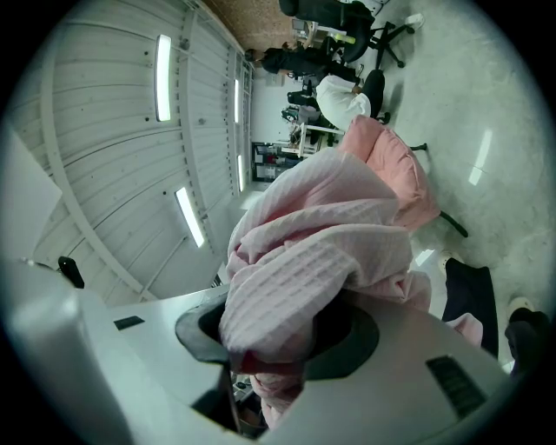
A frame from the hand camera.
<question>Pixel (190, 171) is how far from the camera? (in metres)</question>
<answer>2.29</answer>
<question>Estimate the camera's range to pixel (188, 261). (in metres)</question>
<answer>2.58</answer>
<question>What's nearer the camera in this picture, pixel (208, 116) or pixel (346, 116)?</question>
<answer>pixel (346, 116)</answer>
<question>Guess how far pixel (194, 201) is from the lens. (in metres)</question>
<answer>2.64</answer>
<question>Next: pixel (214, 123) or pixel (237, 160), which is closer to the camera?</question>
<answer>pixel (214, 123)</answer>
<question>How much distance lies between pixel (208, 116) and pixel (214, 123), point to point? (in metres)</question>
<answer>0.28</answer>
